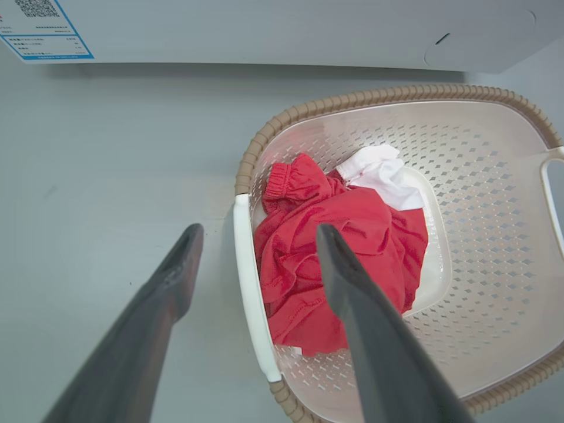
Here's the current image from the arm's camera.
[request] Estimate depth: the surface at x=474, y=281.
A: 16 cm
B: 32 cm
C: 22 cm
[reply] B
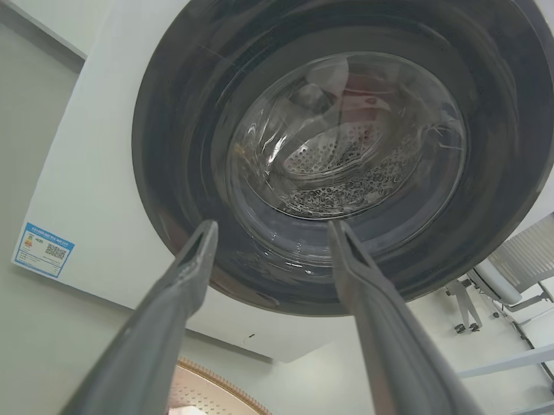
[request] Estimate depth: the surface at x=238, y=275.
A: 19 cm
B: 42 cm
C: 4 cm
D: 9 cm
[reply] B
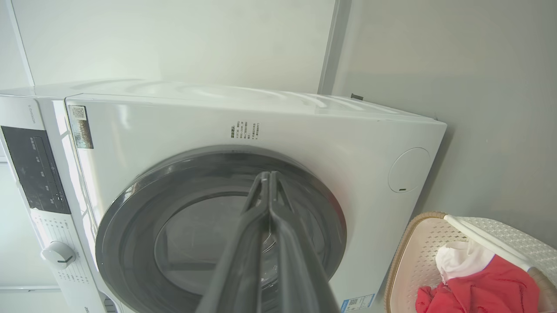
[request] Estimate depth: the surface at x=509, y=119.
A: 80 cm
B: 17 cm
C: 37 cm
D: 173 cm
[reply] C
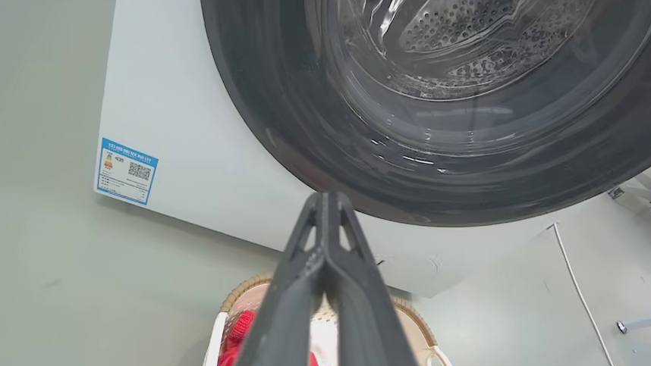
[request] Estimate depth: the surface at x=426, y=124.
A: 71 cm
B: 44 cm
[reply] B
